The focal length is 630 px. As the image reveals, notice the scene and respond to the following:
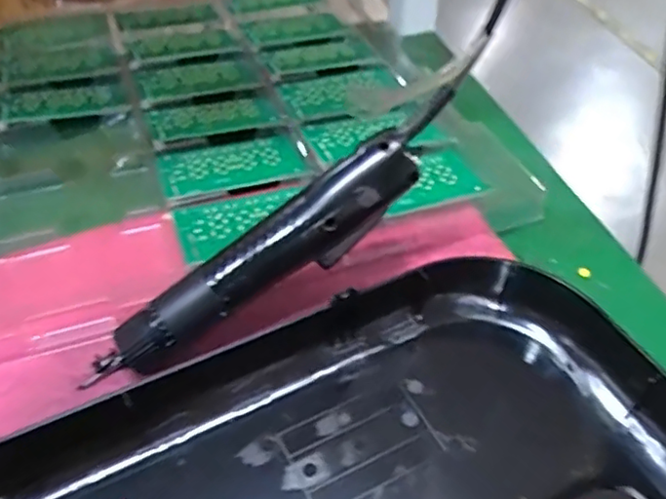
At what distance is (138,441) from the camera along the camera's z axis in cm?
31.7

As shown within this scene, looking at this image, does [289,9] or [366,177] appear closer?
[366,177]

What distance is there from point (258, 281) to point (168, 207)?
0.131m

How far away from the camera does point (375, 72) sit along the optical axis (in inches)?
22.35

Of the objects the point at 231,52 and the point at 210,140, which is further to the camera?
the point at 231,52

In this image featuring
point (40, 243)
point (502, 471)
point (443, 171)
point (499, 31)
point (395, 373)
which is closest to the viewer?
point (502, 471)

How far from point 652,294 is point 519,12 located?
2.282 metres

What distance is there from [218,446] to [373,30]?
469 mm

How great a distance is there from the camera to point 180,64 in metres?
0.583

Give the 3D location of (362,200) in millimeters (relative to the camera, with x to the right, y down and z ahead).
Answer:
(16, -27, 349)

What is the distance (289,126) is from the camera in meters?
0.518

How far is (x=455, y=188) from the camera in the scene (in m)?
0.464

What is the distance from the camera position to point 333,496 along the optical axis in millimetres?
311

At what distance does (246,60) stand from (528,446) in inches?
16.72

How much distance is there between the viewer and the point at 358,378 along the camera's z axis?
0.356 meters

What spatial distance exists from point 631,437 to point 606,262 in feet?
0.500

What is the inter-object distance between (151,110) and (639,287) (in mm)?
403

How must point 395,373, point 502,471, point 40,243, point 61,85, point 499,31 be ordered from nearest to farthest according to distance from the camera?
point 502,471 < point 395,373 < point 40,243 < point 61,85 < point 499,31

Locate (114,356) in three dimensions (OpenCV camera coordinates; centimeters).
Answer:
(-12.6, 6.2, 36.3)

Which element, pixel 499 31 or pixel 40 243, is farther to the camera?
pixel 499 31

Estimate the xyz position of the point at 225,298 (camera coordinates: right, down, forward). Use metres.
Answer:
(-0.060, 0.028, 0.351)

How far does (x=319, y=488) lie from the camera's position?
1.028ft

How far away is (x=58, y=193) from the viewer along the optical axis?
19.15 inches
